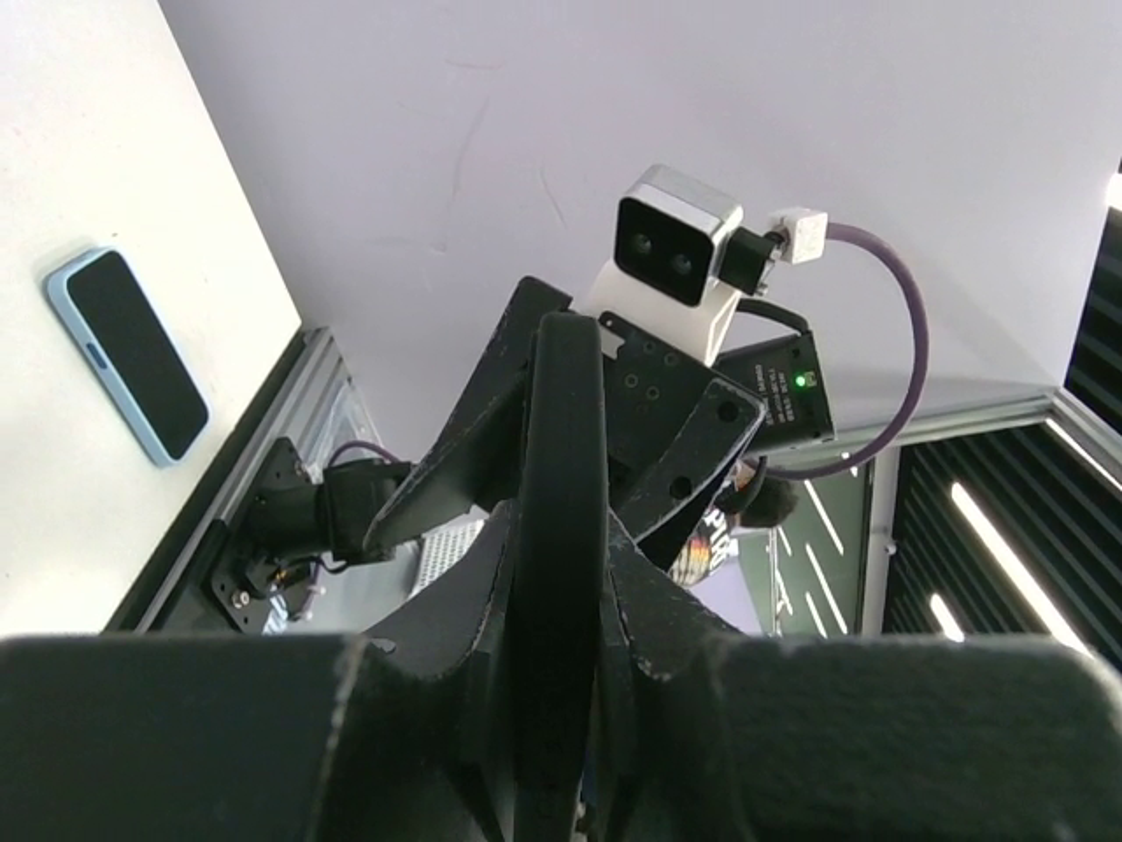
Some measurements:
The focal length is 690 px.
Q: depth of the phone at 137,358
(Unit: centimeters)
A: 47.6
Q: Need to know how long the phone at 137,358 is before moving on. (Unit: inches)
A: 5.8
